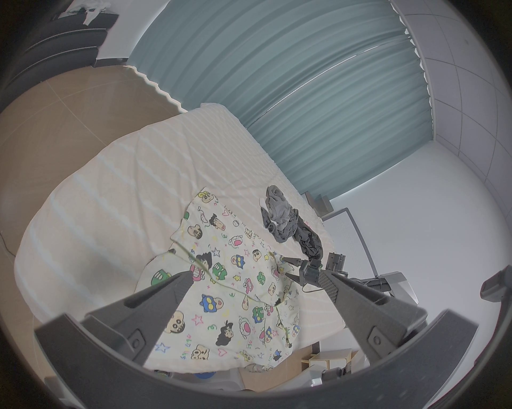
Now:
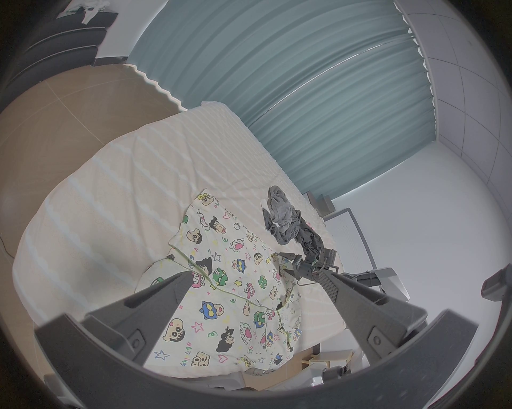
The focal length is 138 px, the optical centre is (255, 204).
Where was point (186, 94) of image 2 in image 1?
[186, 95]
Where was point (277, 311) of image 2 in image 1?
[275, 307]
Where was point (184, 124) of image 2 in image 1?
[184, 125]
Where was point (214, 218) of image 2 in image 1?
[214, 215]
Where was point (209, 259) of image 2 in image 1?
[209, 253]
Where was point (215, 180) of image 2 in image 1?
[215, 179]
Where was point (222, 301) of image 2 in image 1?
[221, 294]
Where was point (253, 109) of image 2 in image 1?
[252, 110]
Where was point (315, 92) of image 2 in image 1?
[313, 93]
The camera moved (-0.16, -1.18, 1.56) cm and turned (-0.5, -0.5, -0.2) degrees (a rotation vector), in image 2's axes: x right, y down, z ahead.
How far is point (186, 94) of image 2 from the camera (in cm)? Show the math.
Match in image 1: (186, 95)
Lens distortion: too large to triangulate
Depth by eye ≈ 113.1 cm
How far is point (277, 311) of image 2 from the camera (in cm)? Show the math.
Match in image 1: (275, 307)
Lens distortion: too large to triangulate
Depth by eye ≈ 40.1 cm
